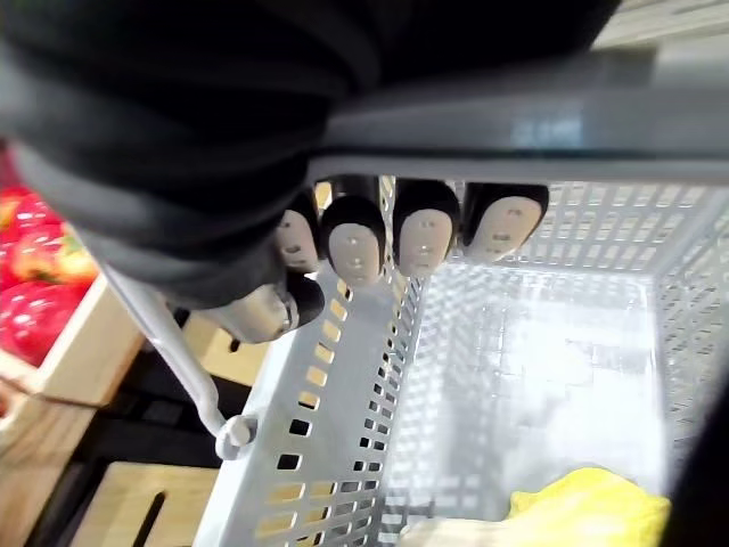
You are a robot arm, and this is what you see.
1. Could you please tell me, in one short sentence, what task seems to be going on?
A robotic hand seems to be gripping the handle of a shopping basket.
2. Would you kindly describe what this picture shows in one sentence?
A black robotic hand with pale fingertip pads is over a light grey perforated basket with a yellow item inside, next to a wooden crate of shiny red and yellow fruit.
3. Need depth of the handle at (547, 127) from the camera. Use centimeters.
5.3
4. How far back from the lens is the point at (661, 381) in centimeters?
25.6
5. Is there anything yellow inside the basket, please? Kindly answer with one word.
Yes
